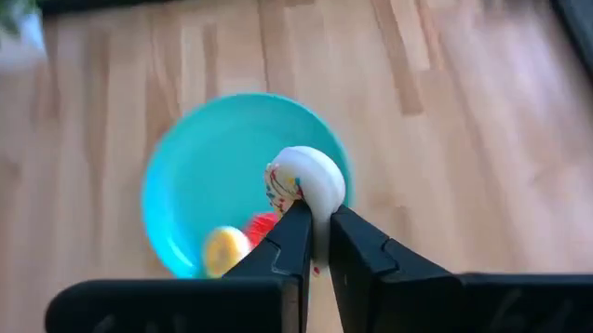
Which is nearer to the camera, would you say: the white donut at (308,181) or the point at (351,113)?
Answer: the white donut at (308,181)
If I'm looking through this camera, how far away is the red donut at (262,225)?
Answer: ~279 mm
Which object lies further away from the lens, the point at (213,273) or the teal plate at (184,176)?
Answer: the teal plate at (184,176)
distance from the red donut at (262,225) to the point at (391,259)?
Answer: ~223 mm
